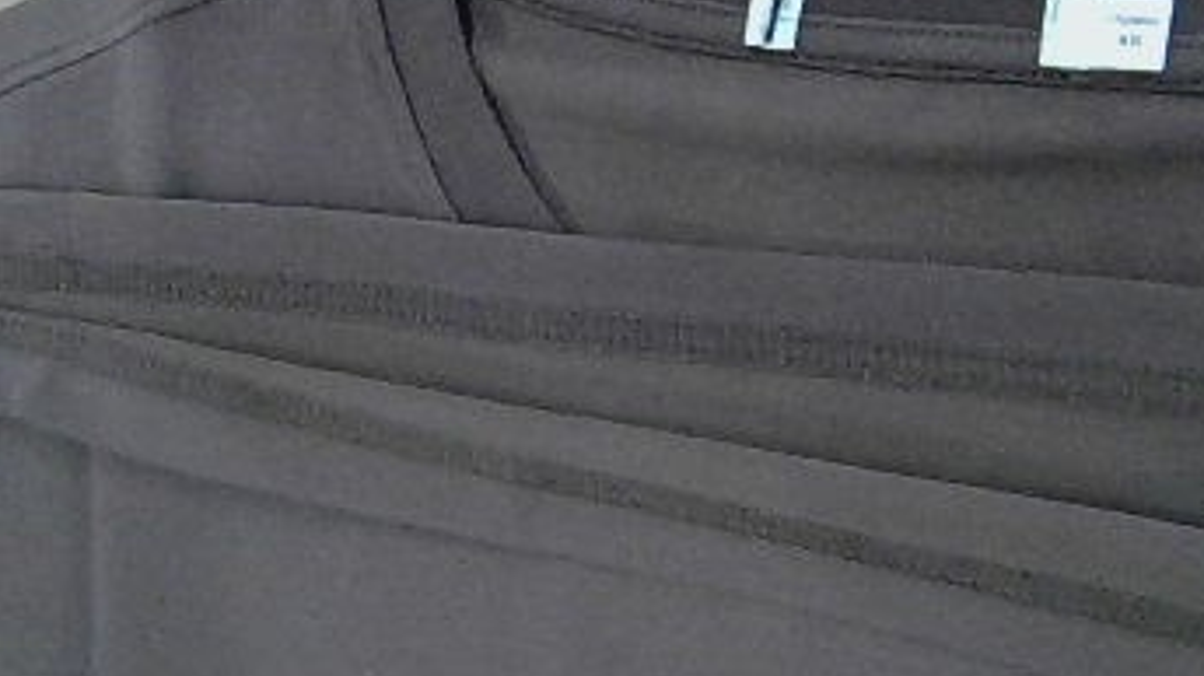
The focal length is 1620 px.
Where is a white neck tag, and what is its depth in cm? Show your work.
Pixel: (1121, 33)
Edge pixels: (1045, 23), (1167, 37)
Size in pixels = sqrt((1167 - 1045)^2 + (37 - 23)^2) = 123 px
Real size: about 1.9 cm
Depth = focal length * real size / size in pixels = 1620 * 1.9 / 123 = 25.0 cm
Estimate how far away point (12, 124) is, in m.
0.336
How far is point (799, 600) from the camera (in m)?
0.292
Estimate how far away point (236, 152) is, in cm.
31.9
